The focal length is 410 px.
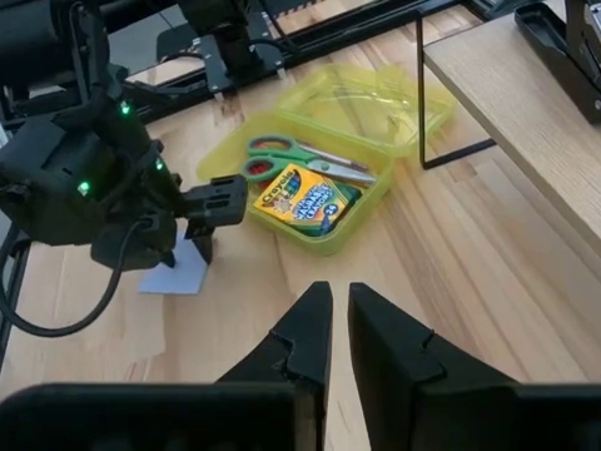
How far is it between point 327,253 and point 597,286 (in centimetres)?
24.5

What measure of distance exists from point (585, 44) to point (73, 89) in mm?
336

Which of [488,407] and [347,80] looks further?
[347,80]

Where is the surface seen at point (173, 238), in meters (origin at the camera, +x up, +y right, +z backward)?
(-0.011, -0.110, -0.352)

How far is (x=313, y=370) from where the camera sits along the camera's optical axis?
0.200ft

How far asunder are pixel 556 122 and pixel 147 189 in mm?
313

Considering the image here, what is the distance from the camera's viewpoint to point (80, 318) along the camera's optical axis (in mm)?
470

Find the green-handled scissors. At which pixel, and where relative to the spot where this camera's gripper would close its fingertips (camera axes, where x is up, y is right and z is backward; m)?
(308, 153), offset (0.108, -0.004, -0.390)

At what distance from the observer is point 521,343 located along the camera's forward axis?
1.083 ft

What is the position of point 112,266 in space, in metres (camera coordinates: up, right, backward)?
(-0.034, -0.156, -0.337)

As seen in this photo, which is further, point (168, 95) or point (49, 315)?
point (168, 95)

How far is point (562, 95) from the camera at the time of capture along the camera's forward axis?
28.0cm

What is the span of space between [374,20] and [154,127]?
0.407 meters

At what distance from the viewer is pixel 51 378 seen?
430mm

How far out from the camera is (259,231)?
1.549ft

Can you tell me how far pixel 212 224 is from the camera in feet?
1.248

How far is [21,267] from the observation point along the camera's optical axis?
21.88 inches

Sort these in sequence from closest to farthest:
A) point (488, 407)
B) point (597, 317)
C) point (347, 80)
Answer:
point (488, 407) < point (597, 317) < point (347, 80)
